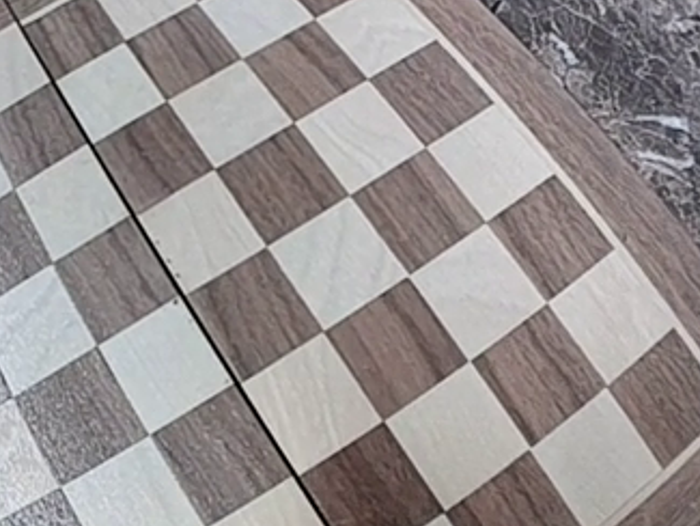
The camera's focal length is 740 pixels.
How far from point (474, 438) is point (617, 100) in millimetres? A rough figure will do. Format: JSON

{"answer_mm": 147}

How far from point (218, 132) is point (272, 257) in millimetres? A rough figure will do. Format: JSON

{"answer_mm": 46}

How far from point (20, 453) is point (115, 330) in millimetres? A rough figure will do. Format: JSON

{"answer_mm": 46}

Please tell me the depth of point (20, 453) as seen from the camera. Measure in millimetres. A rough figure will do. Format: JSON

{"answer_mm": 192}

When you look at this photo, can you tell me which of the two, point (468, 134) or point (617, 100), is positioned farther away from the camera that took it? Format: JSON

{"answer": "point (617, 100)"}

